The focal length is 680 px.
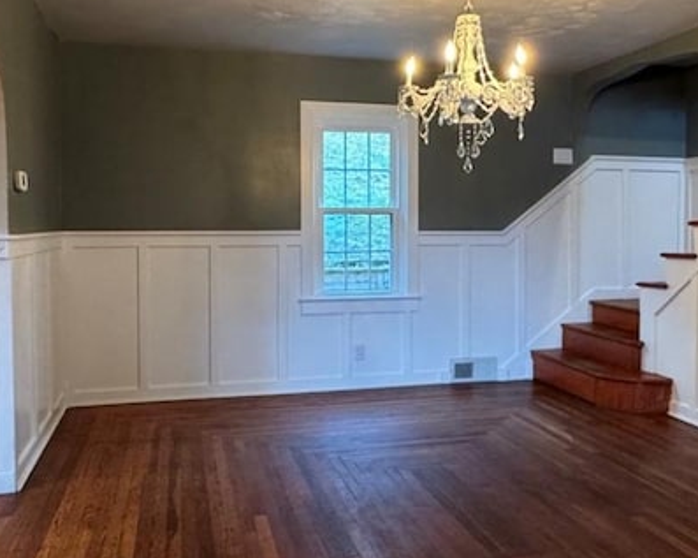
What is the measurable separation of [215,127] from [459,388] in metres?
2.69

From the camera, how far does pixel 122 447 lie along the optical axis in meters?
3.91

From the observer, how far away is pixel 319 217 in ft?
16.8

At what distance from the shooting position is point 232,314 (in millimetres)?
5052

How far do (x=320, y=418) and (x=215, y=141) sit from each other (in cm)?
212

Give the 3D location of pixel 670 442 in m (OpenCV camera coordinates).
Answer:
(1.87, 0.95, 3.91)

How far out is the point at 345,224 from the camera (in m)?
5.21

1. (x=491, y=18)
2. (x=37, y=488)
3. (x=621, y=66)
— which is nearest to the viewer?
(x=37, y=488)

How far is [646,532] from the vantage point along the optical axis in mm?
2755

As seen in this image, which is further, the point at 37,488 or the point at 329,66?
the point at 329,66

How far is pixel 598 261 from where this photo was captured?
5.65 m

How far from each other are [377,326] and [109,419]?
2.01 meters

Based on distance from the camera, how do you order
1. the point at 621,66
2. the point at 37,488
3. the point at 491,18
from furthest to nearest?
1. the point at 621,66
2. the point at 491,18
3. the point at 37,488

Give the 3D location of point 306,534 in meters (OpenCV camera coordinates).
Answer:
(-0.17, 1.02, 2.78)

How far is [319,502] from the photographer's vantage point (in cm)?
310

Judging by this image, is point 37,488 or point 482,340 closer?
point 37,488

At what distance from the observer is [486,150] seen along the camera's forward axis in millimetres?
5388

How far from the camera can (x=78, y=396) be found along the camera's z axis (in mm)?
4846

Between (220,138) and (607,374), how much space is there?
3227mm

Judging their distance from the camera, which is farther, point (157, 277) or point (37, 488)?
point (157, 277)

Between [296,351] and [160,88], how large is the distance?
2147mm

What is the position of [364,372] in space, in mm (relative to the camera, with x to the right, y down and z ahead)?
(126, 717, 5280)

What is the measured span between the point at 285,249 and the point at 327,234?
0.34 meters
